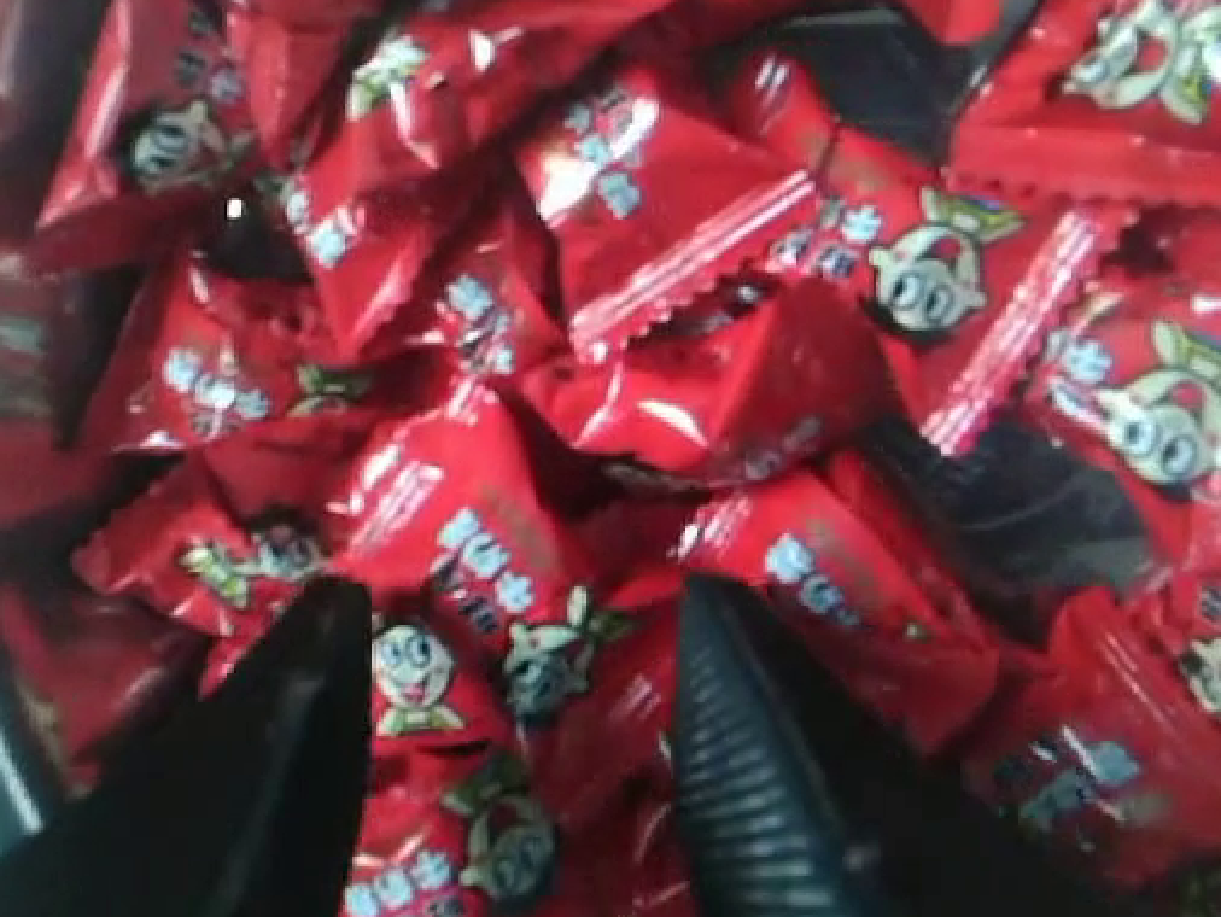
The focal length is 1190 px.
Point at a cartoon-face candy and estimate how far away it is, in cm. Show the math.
Pixel: (930, 285)
Opposite edges: (902, 331), (965, 195)
Span in pixels = sqrt((965 - 902)**2 + (331 - 195)**2) = 150 px
Physical span ~ 1.5 cm
Depth = focal length * physical span / span in pixels = 1190 * 1.5 / 150 = 11.9 cm
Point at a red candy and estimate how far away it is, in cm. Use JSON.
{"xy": [1096, 749], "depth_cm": 12.4}
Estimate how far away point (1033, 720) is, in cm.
12.7
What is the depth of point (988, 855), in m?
0.07
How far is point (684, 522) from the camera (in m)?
0.13
